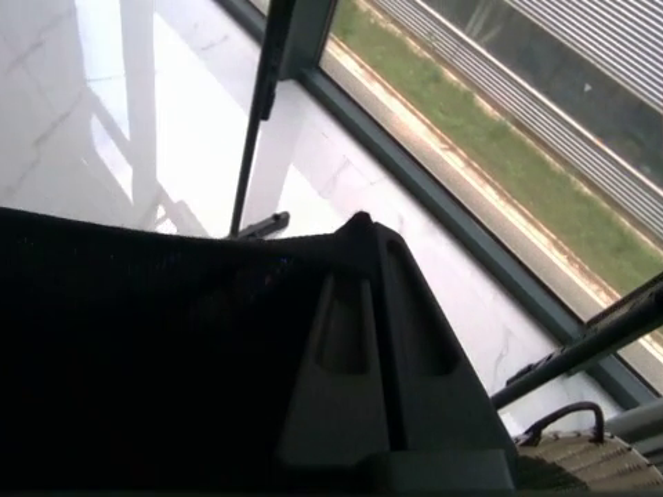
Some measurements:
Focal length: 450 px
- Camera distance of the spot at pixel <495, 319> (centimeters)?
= 137.6
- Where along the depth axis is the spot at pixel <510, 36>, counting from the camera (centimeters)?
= 120.7
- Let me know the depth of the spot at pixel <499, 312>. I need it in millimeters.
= 1396
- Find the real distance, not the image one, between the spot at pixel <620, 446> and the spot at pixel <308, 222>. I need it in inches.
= 37.1
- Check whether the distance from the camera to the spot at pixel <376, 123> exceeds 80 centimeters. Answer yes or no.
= Yes
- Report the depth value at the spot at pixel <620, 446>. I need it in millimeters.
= 720
